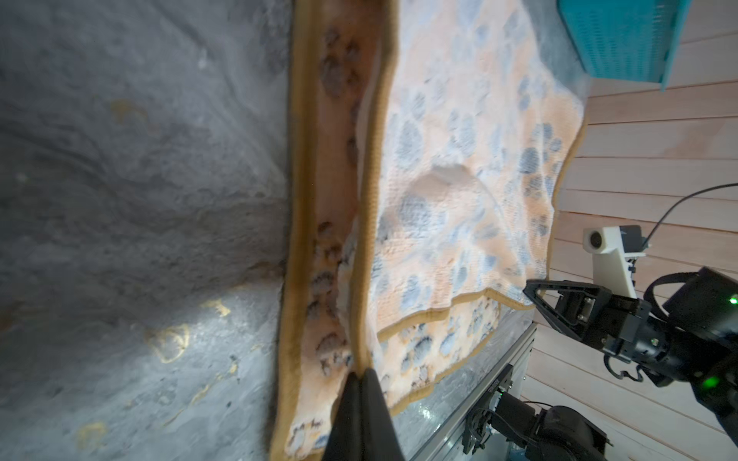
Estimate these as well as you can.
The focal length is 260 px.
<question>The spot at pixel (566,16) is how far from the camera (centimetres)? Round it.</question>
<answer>30 cm from the camera.</answer>
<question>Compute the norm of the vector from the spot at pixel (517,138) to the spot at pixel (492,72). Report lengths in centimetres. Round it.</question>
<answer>roughly 10 cm</answer>
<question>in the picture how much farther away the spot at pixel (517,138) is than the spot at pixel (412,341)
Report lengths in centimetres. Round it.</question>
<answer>6 cm.</answer>
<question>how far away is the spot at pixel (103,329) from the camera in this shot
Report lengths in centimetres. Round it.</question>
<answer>It's about 8 cm away.</answer>
